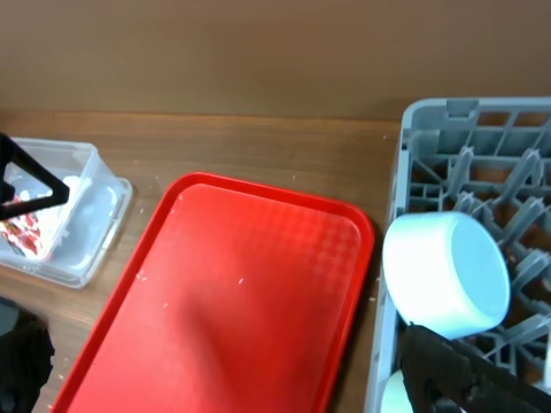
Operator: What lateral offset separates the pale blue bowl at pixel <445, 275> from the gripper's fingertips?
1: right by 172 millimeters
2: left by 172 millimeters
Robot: 1
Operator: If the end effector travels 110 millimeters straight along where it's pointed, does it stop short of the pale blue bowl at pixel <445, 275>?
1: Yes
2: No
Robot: 1
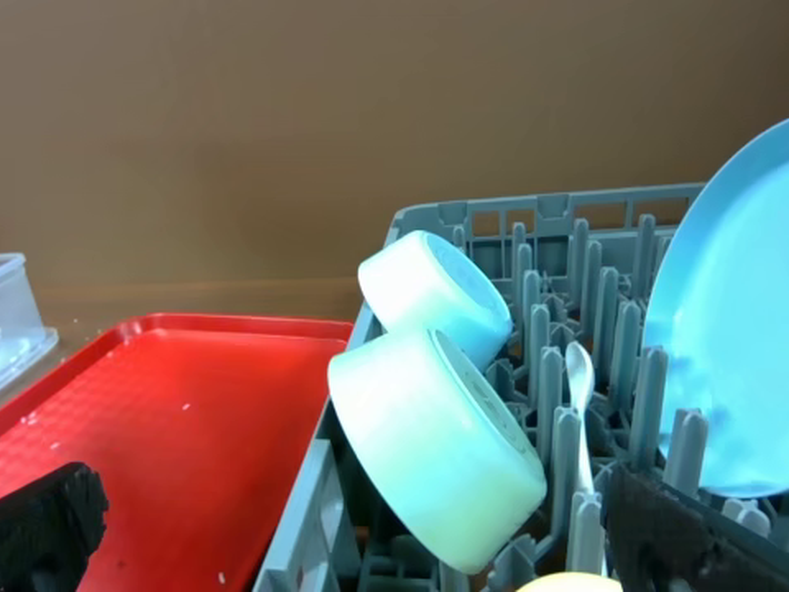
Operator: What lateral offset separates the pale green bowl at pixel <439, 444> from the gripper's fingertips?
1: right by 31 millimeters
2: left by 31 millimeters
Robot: 1
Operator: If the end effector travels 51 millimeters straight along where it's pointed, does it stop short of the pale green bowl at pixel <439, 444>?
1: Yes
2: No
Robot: 1
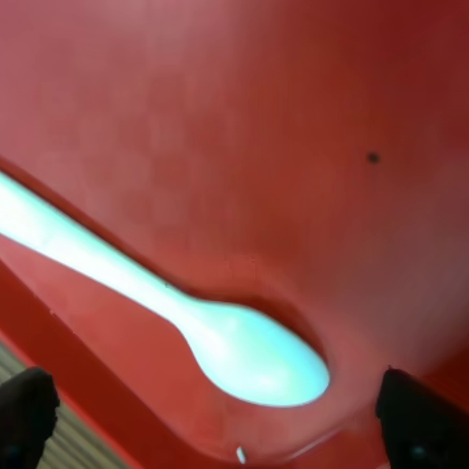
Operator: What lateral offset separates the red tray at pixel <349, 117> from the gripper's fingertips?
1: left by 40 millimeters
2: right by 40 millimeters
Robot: 2
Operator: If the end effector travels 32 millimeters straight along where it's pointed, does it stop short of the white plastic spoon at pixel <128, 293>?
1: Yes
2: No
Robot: 1
